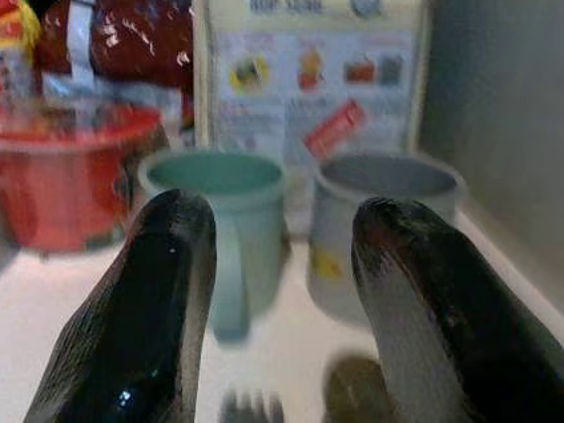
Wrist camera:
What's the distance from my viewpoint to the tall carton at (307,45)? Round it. ~12 in
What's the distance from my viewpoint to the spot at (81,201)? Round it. ~13 in
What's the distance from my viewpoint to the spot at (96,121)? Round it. ~13 in
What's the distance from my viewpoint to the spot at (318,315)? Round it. ~12 in
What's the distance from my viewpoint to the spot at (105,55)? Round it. ~15 in
